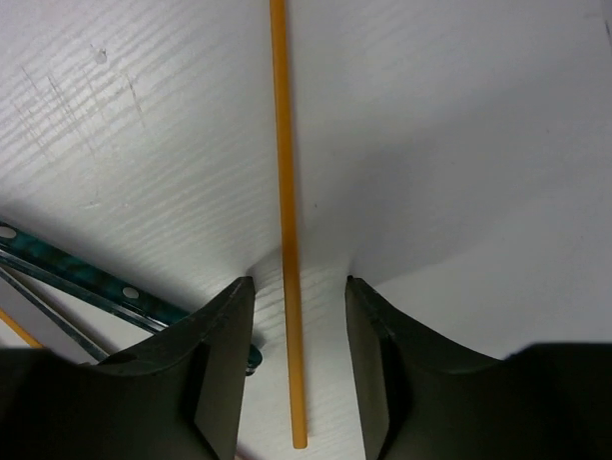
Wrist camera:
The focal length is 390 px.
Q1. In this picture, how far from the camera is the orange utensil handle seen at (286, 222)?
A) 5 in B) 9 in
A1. A

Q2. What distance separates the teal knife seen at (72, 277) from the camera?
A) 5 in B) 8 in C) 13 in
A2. A

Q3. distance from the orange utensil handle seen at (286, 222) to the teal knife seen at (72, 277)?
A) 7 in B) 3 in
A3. B

